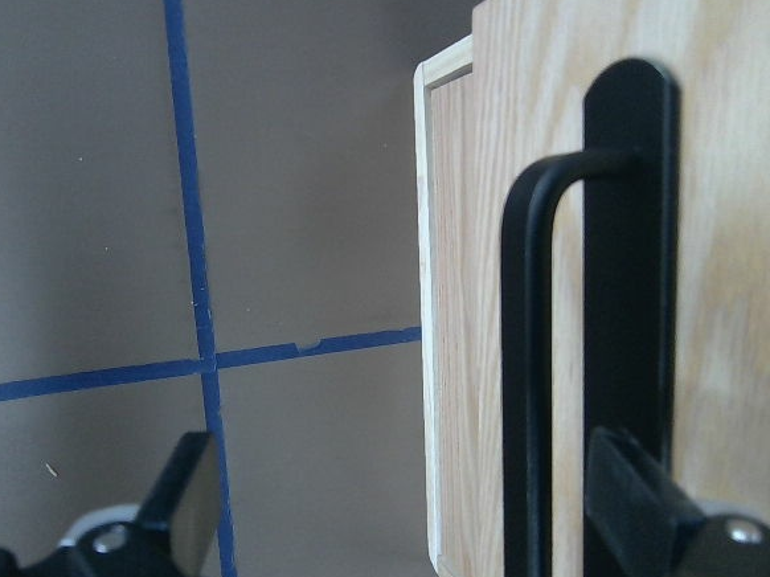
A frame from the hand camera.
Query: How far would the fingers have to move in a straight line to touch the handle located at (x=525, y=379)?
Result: approx 3.7 centimetres
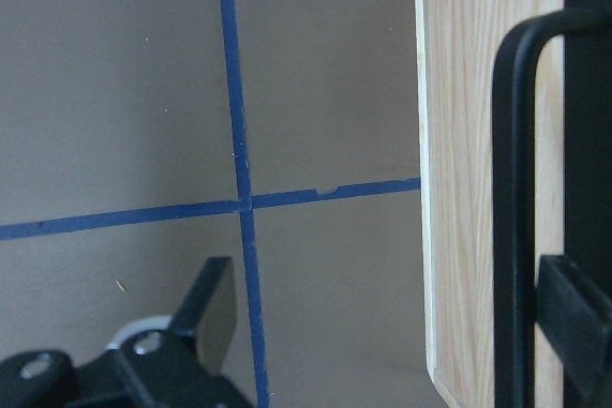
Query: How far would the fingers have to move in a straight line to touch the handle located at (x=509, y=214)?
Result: approx 4.4 centimetres
